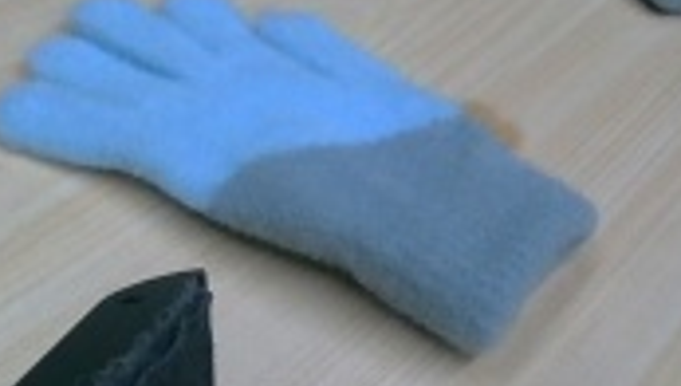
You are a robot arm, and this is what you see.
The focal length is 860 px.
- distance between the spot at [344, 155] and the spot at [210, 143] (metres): 0.029
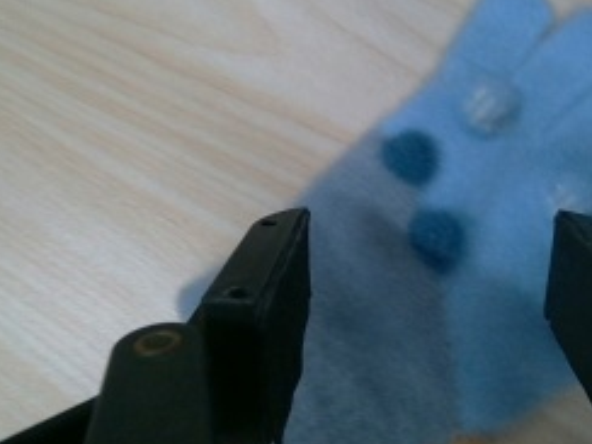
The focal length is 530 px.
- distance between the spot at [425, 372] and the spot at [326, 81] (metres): 0.077
